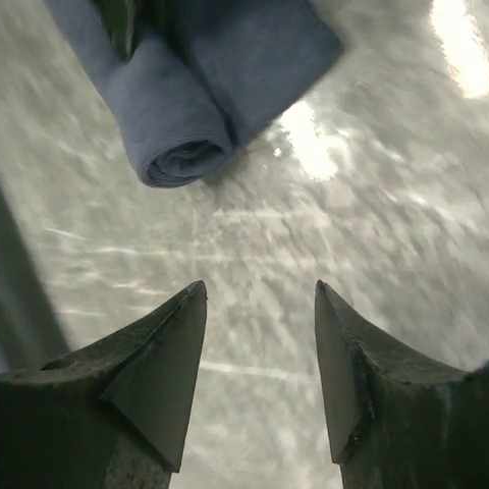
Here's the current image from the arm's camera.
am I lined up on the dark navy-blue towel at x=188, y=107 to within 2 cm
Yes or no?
No.

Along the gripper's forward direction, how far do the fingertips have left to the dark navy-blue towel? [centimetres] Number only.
10.7

